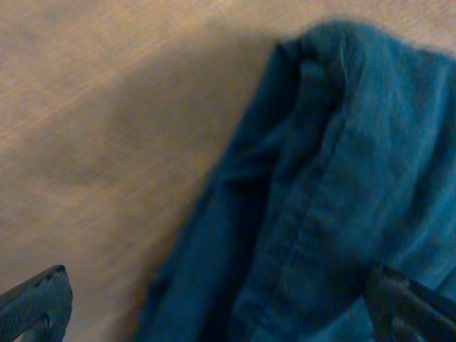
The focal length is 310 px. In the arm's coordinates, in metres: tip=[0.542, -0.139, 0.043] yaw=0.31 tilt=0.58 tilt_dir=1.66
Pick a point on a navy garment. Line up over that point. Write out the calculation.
Navy garment: at (368, 175)
Spot straight below the gripper: (206, 261)
Error right in the image ~ 0.050 m
Error up in the image ~ 0.033 m
Image right, in the arm's axes = (cos(yaw), sin(yaw)) = (cos(0.31), sin(0.31)) = (0.952, 0.305)
Image up, in the arm's axes = (-sin(yaw), cos(yaw)) = (-0.305, 0.952)
Move = error right * image right + error up * image up = 0.050 * (0.952, 0.305) + 0.033 * (-0.305, 0.952) = (0.038, 0.047) m
Target = tip + move = (0.542, -0.139) + (0.038, 0.047) = (0.580, -0.092) m
Distance to move = sqrt(0.038**2 + 0.047**2) = 0.060 m
Lined up before the move (within 0.02 m)? 0.060 >= 0.02, so no
